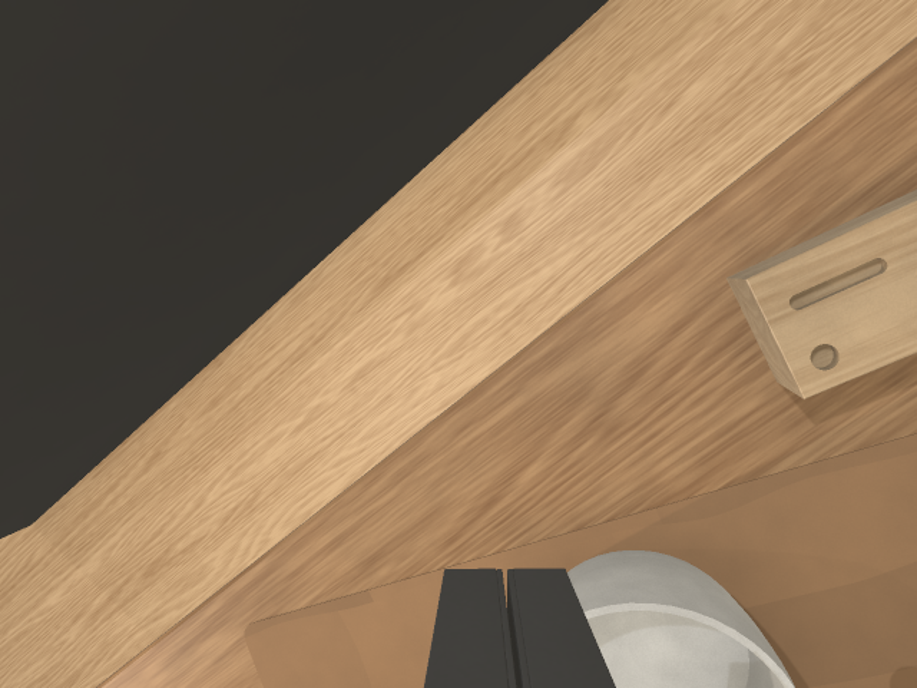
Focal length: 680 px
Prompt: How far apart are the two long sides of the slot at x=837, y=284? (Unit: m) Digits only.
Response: 0.007

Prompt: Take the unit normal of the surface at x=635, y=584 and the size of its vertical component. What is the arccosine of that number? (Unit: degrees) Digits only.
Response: 86

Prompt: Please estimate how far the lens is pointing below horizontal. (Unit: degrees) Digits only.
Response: 77

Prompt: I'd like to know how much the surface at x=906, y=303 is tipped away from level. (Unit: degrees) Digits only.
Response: 0

